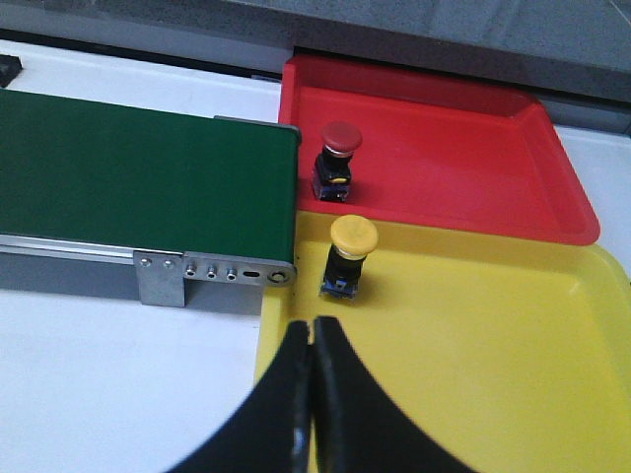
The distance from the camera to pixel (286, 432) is 0.071 meters.
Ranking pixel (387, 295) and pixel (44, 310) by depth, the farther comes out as pixel (387, 295).
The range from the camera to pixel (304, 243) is 0.449 meters.
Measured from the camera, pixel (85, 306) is 0.375 meters away.
